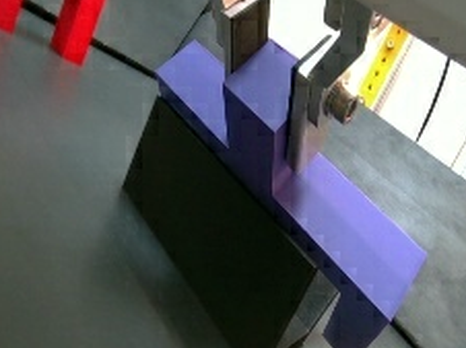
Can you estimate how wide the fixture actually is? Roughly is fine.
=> 5 centimeters, roughly.
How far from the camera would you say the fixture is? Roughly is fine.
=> It's about 16 centimeters away.
